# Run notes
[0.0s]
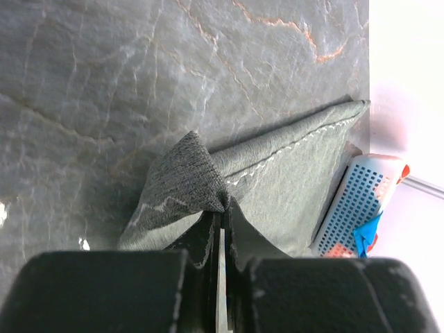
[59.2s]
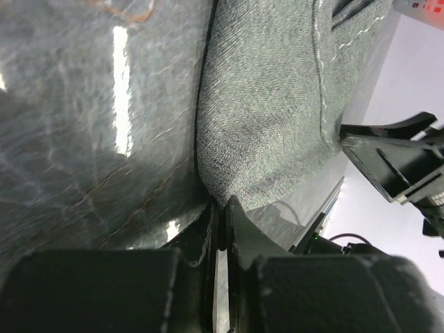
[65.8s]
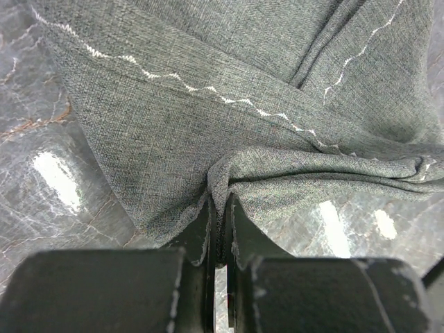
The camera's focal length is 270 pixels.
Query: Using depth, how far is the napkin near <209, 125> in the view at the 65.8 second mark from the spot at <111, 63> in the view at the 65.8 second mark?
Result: 57 mm.
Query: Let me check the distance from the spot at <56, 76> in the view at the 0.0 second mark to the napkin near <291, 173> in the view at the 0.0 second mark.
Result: 294 mm.
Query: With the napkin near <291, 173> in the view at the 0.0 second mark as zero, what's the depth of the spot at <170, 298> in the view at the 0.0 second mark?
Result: -320 mm.
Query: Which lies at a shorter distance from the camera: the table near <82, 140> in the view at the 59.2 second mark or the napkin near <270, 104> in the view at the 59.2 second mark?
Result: The table.
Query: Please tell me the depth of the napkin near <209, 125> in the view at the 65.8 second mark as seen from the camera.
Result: 153 mm.
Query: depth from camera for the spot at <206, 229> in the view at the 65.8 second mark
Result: 95 mm.
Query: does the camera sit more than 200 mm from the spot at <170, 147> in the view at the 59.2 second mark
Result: No.
